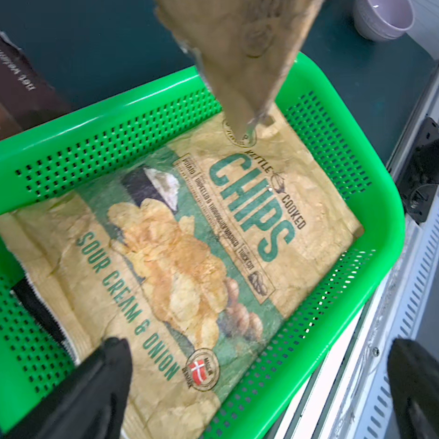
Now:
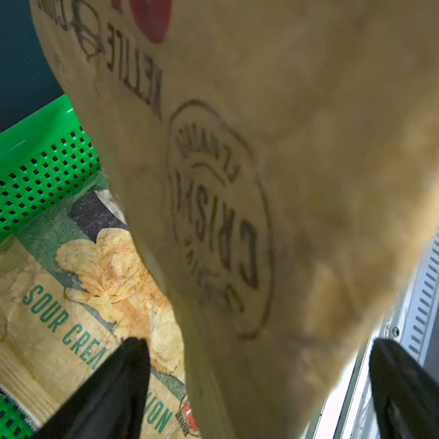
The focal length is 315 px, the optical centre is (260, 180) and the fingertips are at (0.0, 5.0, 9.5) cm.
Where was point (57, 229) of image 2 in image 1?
[111, 191]
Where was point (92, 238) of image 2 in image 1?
[137, 204]
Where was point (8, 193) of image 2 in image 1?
[78, 155]
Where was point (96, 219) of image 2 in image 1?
[142, 190]
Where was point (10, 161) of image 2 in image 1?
[88, 129]
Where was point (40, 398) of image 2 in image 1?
[75, 327]
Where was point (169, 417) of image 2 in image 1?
[177, 369]
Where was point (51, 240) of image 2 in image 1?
[105, 198]
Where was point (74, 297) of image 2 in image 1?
[117, 248]
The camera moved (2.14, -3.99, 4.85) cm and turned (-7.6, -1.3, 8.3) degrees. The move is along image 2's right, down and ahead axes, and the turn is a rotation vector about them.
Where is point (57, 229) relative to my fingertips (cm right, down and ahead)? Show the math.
Same point in image 1: (111, 191)
Lens distortion: small
Corrected for the turn = (111, 191) rotated by (7.6, 1.3, -8.3) degrees = (120, 170)
Shift in x = 120 - 57 = 63 px
Pixels from centre = 120 - 260 = -140 px
Depth = (focal length * move right - pixels from centre * move ahead) / shift = (315 * 2.14 - (-140) * 4.85) / 63 = (674.1 - (-679)) / 63 = 1353.1 / 63 = 21.5 cm
Right of the camera ~ -13.9 cm
Down from the camera ~ 3.1 cm
Offset = (right, down, depth) - fingertips = (-13.9, 3.1, 21.5) - (0.0, 5.0, 9.5) = (-13.9, -1.9, 12.0) cm
Between the fingers? no
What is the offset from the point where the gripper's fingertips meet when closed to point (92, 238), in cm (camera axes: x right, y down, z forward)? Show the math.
Same point in image 1: (137, 204)
Lens distortion: small
Corrected for the turn = (137, 204) rotated by (7.6, 1.3, -8.3) degrees = (147, 179)
Shift in y = 179 - 238 = -59 px
Pixels from centre = 179 - 180 = -1 px
Depth = (focal length * move down - pixels from centre * move ahead) / shift = (315 * (-3.99) - (-1) * 4.85) / (-59) = (-1256.85 - (-4.85)) / (-59) = -1252 / (-59) = 21.2 cm
Right of the camera ~ -11.4 cm
Down from the camera ~ 3.7 cm
Offset = (right, down, depth) - fingertips = (-11.4, 3.7, 21.2) - (0.0, 5.0, 9.5) = (-11.4, -1.3, 11.7) cm
Between the fingers? no
